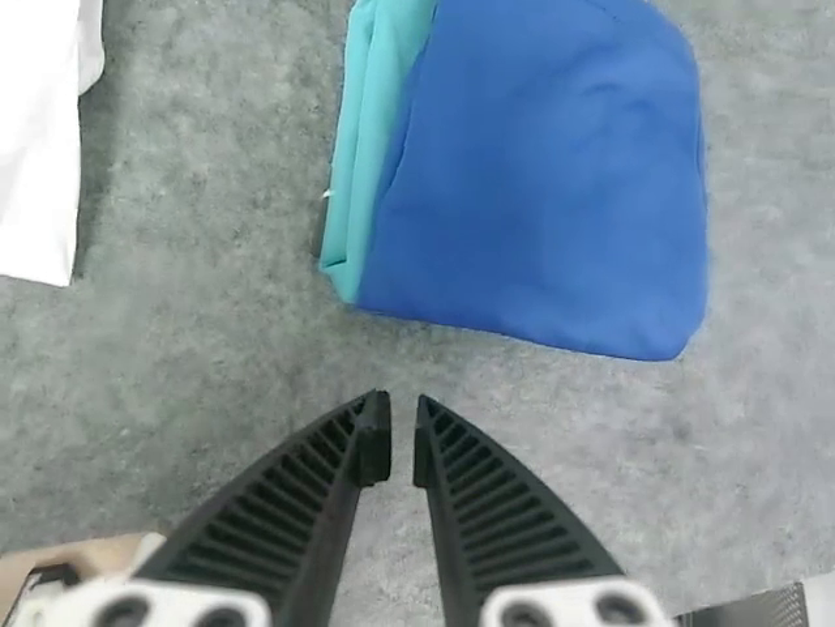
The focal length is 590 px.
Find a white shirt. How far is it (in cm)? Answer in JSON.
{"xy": [41, 129], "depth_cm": 23.7}
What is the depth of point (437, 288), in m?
0.247
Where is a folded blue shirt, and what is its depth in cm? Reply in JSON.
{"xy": [548, 183], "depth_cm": 25.2}
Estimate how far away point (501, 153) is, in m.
0.248
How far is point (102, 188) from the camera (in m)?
0.244
